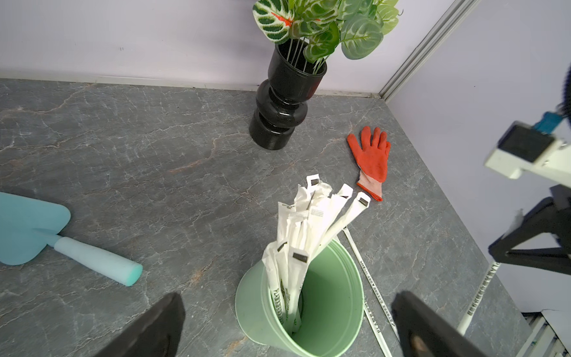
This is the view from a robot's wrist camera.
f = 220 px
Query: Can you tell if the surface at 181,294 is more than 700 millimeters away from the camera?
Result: No
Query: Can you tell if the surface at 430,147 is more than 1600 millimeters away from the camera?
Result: No
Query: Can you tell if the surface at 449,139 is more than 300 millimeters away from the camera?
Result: Yes
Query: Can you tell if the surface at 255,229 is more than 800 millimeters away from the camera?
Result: No
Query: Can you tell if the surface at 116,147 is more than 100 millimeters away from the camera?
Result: Yes
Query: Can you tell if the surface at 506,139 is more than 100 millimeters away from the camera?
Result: Yes
